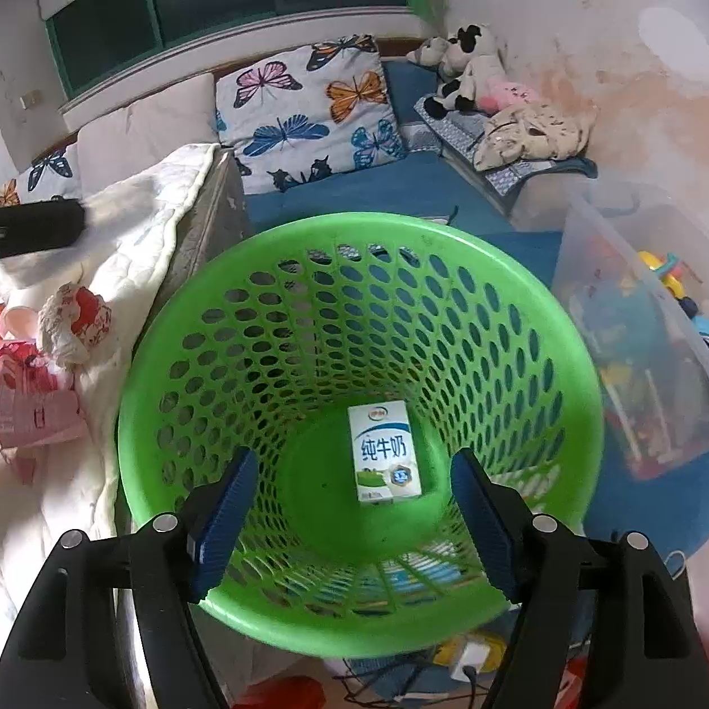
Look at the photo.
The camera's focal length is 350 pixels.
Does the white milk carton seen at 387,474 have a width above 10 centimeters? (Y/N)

N

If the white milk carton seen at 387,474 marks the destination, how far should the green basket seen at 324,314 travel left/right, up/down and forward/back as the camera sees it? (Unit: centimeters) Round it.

right by 6 centimeters, down by 15 centimeters, forward by 3 centimeters

